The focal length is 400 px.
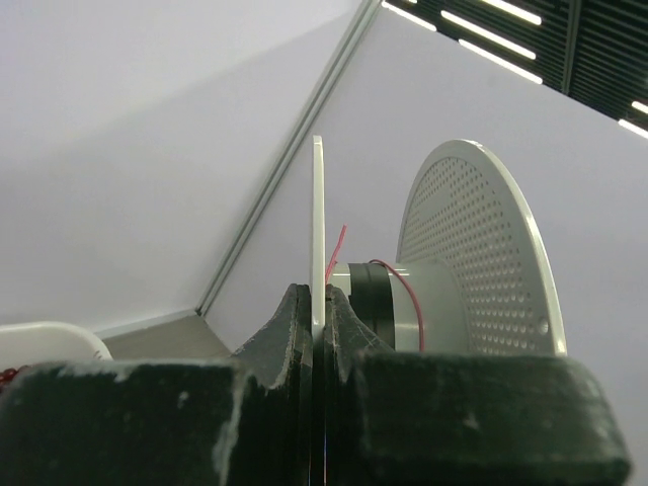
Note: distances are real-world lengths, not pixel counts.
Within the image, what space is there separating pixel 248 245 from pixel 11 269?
1.769ft

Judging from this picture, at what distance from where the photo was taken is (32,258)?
67.1cm

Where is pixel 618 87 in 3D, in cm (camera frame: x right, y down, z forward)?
(171.8, -92.4, 230.4)

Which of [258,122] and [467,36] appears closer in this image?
[258,122]

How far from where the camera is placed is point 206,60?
27.06 inches

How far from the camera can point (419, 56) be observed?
85.3 cm

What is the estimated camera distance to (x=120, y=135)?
2.147 feet

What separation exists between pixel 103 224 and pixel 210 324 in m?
0.49

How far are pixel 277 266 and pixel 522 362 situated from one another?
1024 millimetres

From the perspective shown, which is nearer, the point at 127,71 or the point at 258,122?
the point at 127,71

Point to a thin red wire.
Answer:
(414, 299)

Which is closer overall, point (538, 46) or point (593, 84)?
point (593, 84)

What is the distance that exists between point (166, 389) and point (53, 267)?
32.82 inches

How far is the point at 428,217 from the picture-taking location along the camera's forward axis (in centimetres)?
20.7

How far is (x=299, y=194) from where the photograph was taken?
100.6 cm

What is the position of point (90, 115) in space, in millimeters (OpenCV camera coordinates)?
(-357, -197, 599)

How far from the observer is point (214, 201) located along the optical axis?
0.94 meters

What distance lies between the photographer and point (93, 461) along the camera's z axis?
29 millimetres
